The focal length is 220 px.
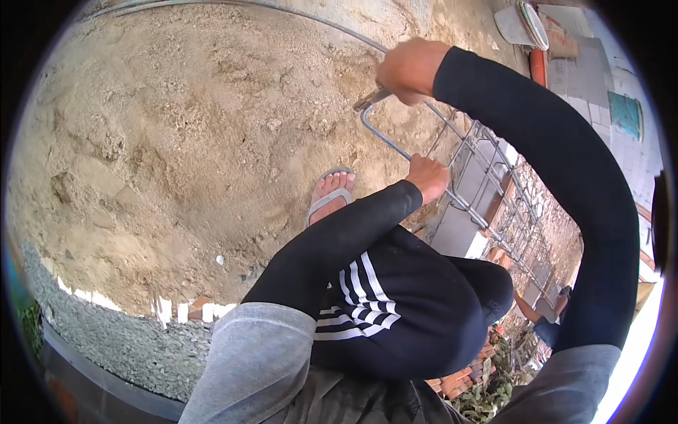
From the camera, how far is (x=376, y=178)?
2.141 ft

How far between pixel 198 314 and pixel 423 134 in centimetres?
91.5

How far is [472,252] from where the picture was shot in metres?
0.658

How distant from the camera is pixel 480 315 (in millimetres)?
183

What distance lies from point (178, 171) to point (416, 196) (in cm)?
43.9

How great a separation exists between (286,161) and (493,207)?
66.5 centimetres

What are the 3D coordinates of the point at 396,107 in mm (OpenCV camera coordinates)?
(181, -358, 577)

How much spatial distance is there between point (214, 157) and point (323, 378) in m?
0.421

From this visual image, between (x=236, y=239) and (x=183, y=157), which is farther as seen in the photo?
(x=236, y=239)

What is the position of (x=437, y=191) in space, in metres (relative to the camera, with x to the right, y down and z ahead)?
(0.186, -0.061, 0.367)

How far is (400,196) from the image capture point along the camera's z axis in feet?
1.101

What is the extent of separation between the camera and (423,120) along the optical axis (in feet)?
2.074

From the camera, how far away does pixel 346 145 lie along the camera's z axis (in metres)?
0.578

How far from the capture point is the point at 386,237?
35.3cm

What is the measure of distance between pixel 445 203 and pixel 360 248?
63.8cm

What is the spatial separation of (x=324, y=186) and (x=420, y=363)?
18.75 inches

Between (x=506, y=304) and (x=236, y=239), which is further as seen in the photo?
(x=236, y=239)

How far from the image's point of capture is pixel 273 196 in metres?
0.519

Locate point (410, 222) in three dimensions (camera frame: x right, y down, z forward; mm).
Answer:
(267, -5, 762)

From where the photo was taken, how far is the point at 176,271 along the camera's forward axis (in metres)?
0.421
